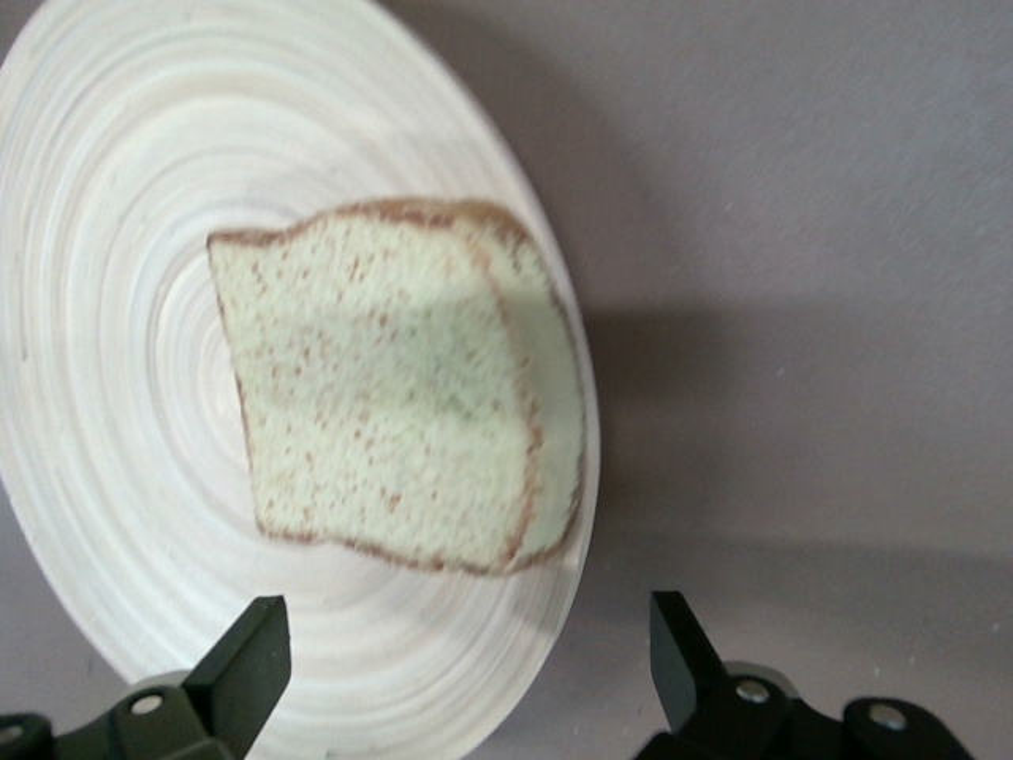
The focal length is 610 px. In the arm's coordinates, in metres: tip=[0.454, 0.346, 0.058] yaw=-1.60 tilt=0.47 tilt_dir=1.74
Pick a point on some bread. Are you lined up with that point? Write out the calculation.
Bread: at (399, 336)
Spot straight below the gripper: (513, 560)
Error right in the image ≈ -0.035 m
Error up in the image ≈ 0.068 m
Image right, in the arm's axes = (cos(yaw), sin(yaw)) = (cos(-1.60), sin(-1.60)) = (-0.029, -1.000)
Image up, in the arm's axes = (-sin(yaw), cos(yaw)) = (1.000, -0.029)
Move = error right × image right + error up × image up = -0.035 × (-0.029, -1.000) + 0.068 × (1.000, -0.029) = (0.069, 0.033) m
Target = tip + move = (0.454, 0.346) + (0.069, 0.033) = (0.523, 0.379) m
Distance to move = √(0.069² + 0.033²) = 0.076 m
Lined up (within 0.02 m)? 0.076 ≥ 0.02, so no
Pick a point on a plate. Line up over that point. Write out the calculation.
Plate: at (163, 122)
Spot straight below the gripper: (513, 560)
Error right in the image ≈ -0.152 m
Error up in the image ≈ 0.144 m
Image right, in the arm's axes = (cos(yaw), sin(yaw)) = (cos(-1.60), sin(-1.60)) = (-0.029, -1.000)
Image up, in the arm's axes = (-sin(yaw), cos(yaw)) = (1.000, -0.029)
Move = error right × image right + error up × image up = -0.152 × (-0.029, -1.000) + 0.144 × (1.000, -0.029) = (0.148, 0.148) m
Target = tip + move = (0.454, 0.346) + (0.148, 0.148) = (0.602, 0.494) m
Distance to move = √(0.148² + 0.148²) = 0.209 m
Lined up already (within 0.02 m)? 0.209 ≥ 0.02, so no
